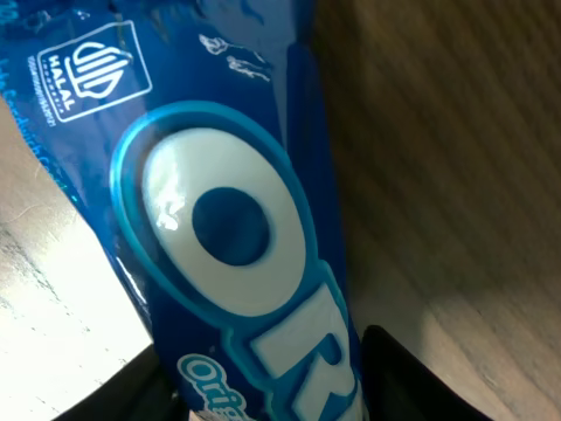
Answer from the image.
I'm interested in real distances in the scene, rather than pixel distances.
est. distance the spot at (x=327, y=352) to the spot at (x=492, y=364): 76 millimeters.
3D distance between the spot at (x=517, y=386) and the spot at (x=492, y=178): 70 millimeters.
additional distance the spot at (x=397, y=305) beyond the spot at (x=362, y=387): 27 millimeters.
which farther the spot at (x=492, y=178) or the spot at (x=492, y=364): The spot at (x=492, y=364).
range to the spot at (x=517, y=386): 116 millimeters.
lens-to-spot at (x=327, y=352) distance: 64 millimeters.
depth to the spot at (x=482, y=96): 83 millimeters.
